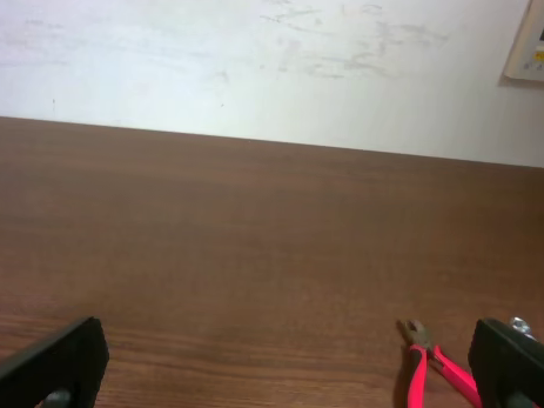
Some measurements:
Query: Would the red handle near (456, 374) remain out ahead of the end effector after it moves 5 cm forward?
A) Yes
B) No
Result: A
Query: Should the end effector go left or right so it's aligned with the red handle near (456, 374)?
A) left
B) right
Result: B
